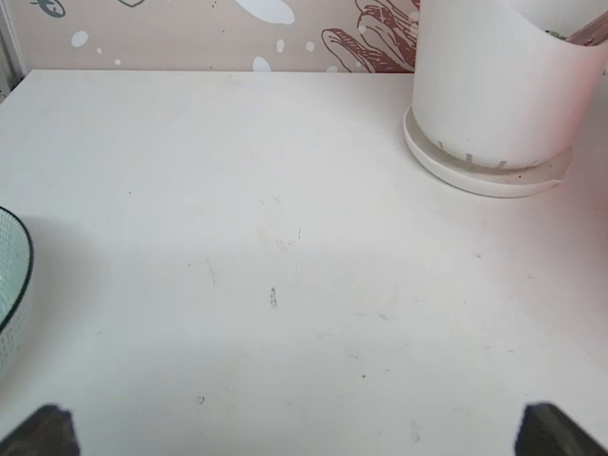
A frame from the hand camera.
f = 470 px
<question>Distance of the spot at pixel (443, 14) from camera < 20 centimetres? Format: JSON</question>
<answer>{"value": false}</answer>
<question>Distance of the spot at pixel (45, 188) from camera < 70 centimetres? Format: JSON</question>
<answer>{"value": true}</answer>
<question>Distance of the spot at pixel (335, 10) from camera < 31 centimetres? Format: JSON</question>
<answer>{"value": false}</answer>
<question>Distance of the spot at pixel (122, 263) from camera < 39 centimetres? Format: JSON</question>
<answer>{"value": true}</answer>
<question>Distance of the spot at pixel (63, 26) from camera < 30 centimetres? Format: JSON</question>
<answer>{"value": false}</answer>
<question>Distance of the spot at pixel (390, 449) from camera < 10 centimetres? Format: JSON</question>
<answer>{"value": false}</answer>
